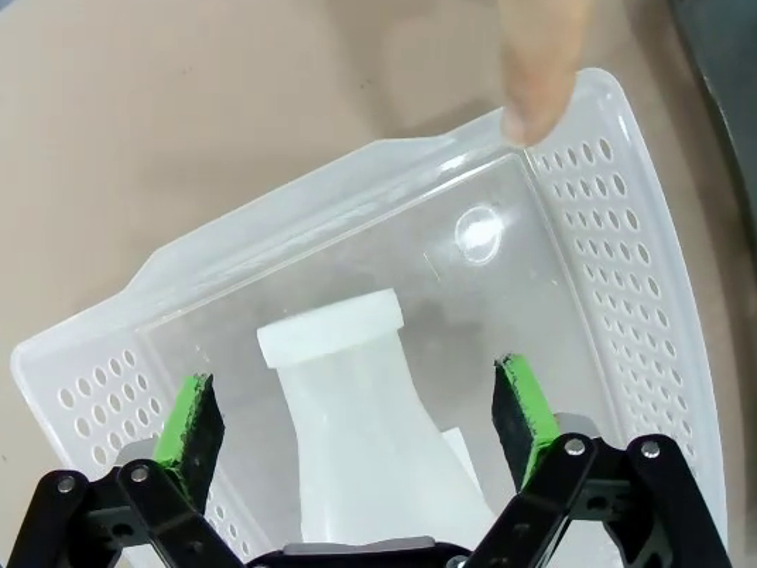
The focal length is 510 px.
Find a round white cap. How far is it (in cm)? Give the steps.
Pixel: (331, 328)
Opposite edges: (261, 350), (400, 308)
Apparent size = √((400 − 261)² + (350 − 308)²) = 145 px
Actual size ≈ 4.8 cm
Depth = focal length × actual size / apparent size = 510 × 4.8 / 145 = 16.9 cm
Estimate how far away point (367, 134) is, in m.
0.205
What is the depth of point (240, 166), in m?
0.209
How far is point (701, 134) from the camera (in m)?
0.195
